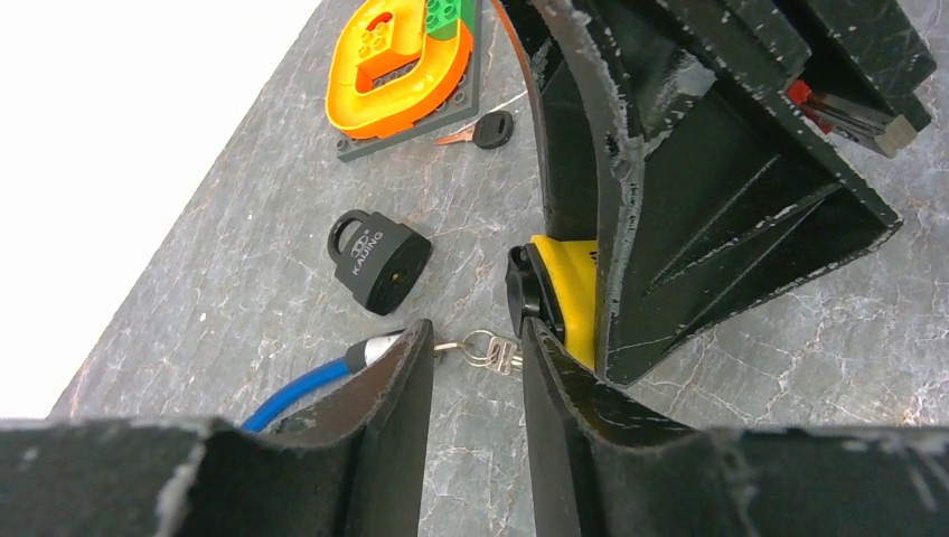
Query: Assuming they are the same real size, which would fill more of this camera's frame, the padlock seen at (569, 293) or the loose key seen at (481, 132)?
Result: The padlock
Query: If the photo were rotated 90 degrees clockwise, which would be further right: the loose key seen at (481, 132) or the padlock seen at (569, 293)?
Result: The loose key
